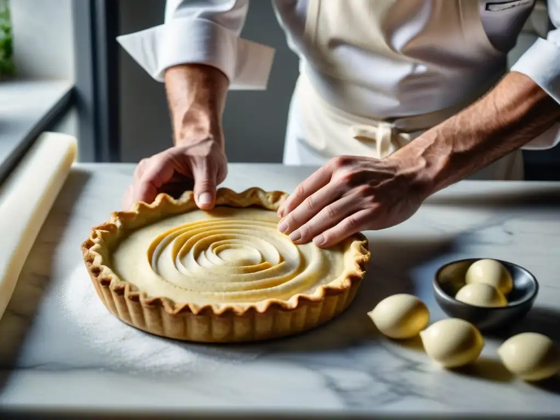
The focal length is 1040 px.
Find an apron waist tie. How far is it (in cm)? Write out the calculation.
Position in the image: (380, 137)
Edge pixels: (350, 130), (407, 143)
Span in the image = √((407 - 350)² + (143 - 130)²) = 58 px
True span ≈ 8.4 cm
Distance = focal length × true span / span in the image = 1040 × 8.4 / 58 = 150.6 cm
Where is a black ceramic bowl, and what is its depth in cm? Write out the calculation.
Position in the image: (480, 313)
Edge pixels: (433, 288), (534, 302)
Span in the image = √((534 - 433)² + (302 - 288)²) = 102 px
True span ≈ 10.1 cm
Distance = focal length × true span / span in the image = 1040 × 10.1 / 102 = 103.0 cm
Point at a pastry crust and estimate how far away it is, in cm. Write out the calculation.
Position in the image: (213, 313)
Edge pixels: (86, 266), (352, 298)
Span in the image = √((352 - 86)² + (298 - 266)²) = 268 px
True span ≈ 26.6 cm
Distance = focal length × true span / span in the image = 1040 × 26.6 / 268 = 103.2 cm
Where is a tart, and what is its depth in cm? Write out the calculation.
Position in the image: (217, 269)
Edge pixels: (83, 257), (361, 280)
Span in the image = √((361 - 83)² + (280 - 257)²) = 279 px
True span ≈ 29.4 cm
Distance = focal length × true span / span in the image = 1040 × 29.4 / 279 = 109.6 cm
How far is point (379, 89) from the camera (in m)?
1.48
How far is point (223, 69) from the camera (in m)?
1.50
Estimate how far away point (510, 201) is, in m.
1.41
